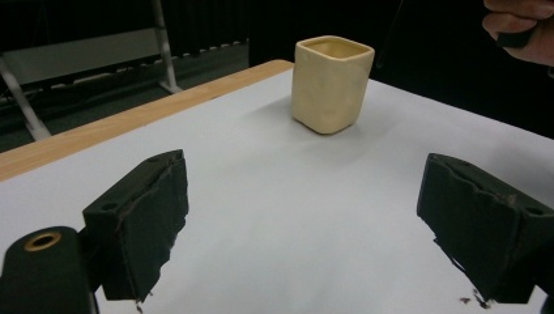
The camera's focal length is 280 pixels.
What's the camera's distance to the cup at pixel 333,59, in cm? Somewhere near 33.3 cm.
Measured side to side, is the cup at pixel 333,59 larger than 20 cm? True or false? false
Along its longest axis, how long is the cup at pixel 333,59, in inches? I'd put the cup at pixel 333,59 at 5.5 in.
